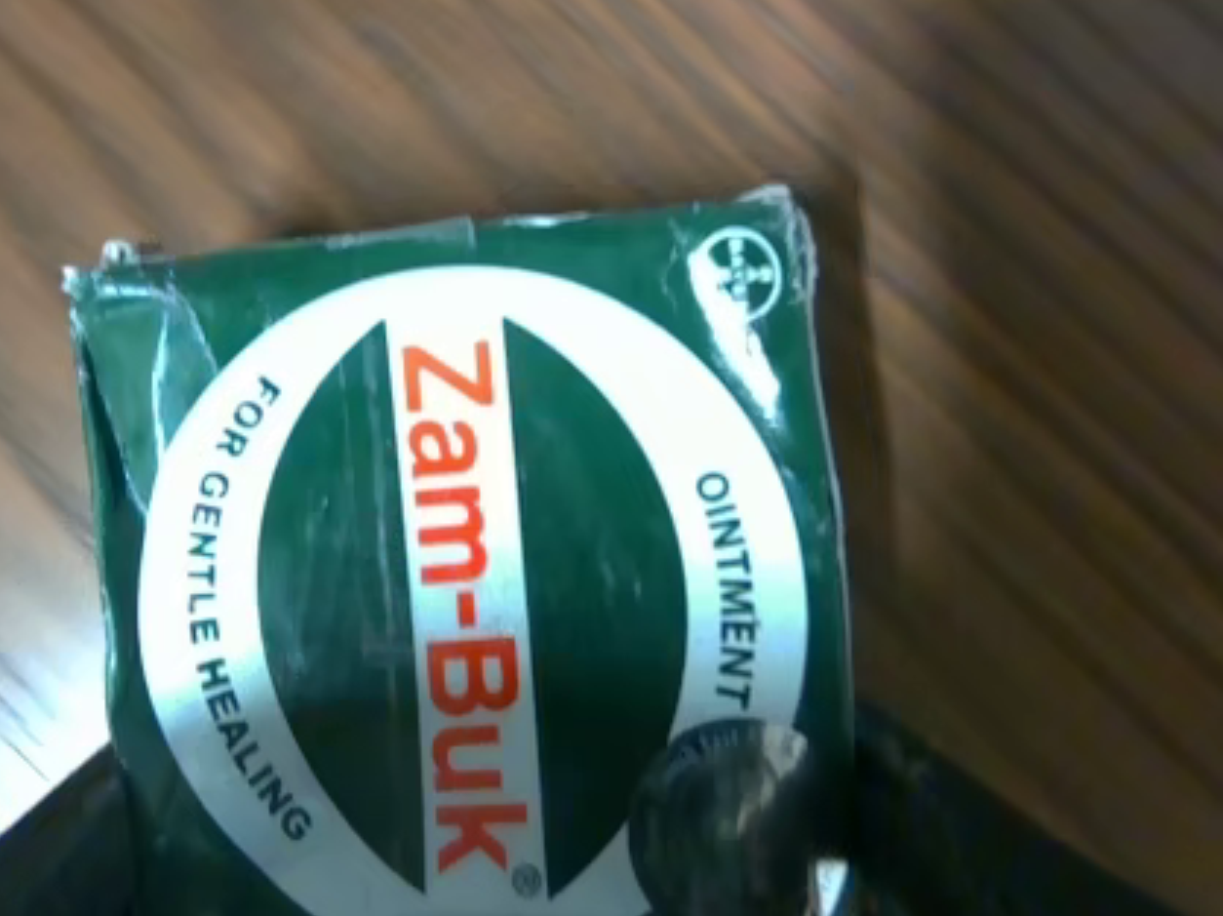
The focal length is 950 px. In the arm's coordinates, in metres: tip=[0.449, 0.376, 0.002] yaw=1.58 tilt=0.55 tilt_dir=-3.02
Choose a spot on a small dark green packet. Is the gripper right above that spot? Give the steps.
Small dark green packet: pixel (469, 522)
Going straight down, the gripper lands at: (469, 774)
Offset right in the picture ~ 0.001 m
Offset up in the picture ~ 0.025 m
Picture right, in the arm's axes = (cos(yaw), sin(yaw)) = (cos(1.58), sin(1.58)) = (-0.009, 1.000)
Picture up, in the arm's axes = (-sin(yaw), cos(yaw)) = (-1.000, -0.009)
Move = offset right * picture right + offset up * picture up = 0.001 * (-0.009, 1.000) + 0.025 * (-1.000, -0.009) = (-0.025, 0.001) m
Target = tip + move = (0.449, 0.376) + (-0.025, 0.001) = (0.424, 0.377) m
Length of the move = sqrt((-0.025)**2 + 0.001**2) = 0.025 m
Lined up (within 0.02 m)? 0.025 >= 0.02, so no
